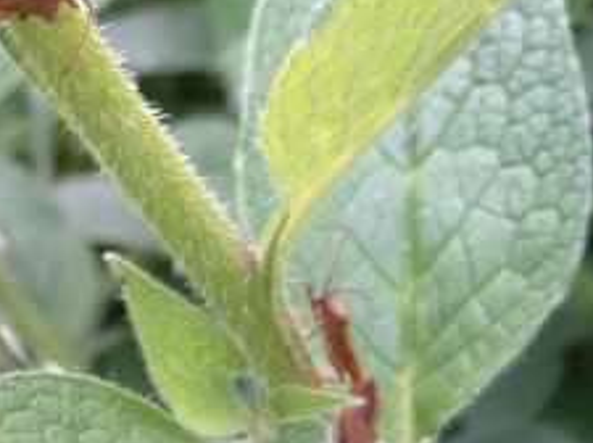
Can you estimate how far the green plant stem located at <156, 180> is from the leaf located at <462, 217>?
approx. 5.6 centimetres

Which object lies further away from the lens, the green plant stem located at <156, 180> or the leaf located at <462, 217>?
the leaf

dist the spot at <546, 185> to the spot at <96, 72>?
approx. 6.3 centimetres

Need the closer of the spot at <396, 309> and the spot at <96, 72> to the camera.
the spot at <96, 72>

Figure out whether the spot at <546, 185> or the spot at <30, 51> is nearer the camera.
the spot at <30, 51>

